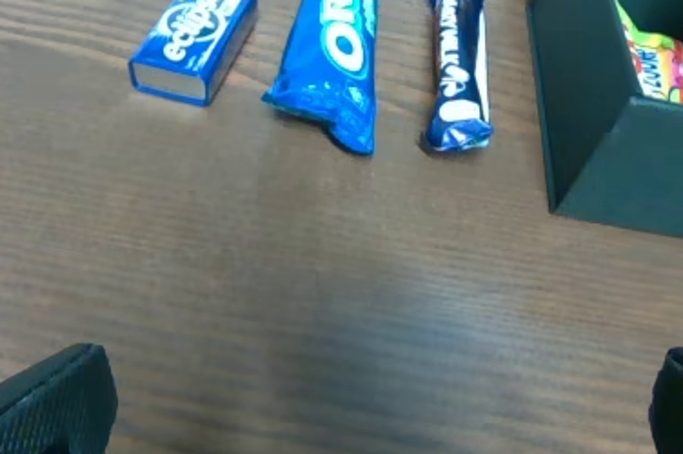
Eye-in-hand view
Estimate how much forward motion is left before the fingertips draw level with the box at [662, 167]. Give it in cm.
Something like 15.9 cm.

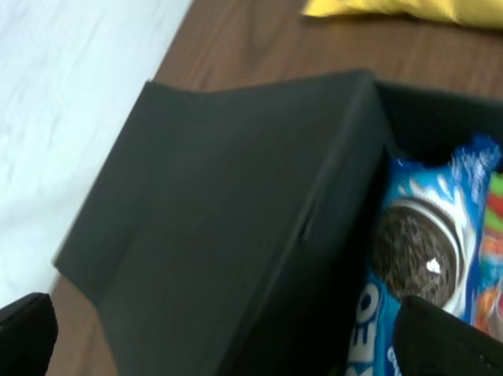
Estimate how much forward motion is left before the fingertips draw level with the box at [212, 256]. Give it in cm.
Something like 8.9 cm.

